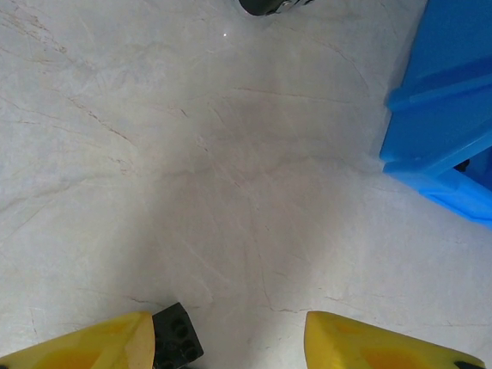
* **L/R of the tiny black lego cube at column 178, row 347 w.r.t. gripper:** Left
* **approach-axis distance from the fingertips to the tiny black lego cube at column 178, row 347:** 78 mm
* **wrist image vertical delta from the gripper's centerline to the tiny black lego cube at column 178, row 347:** 98 mm down
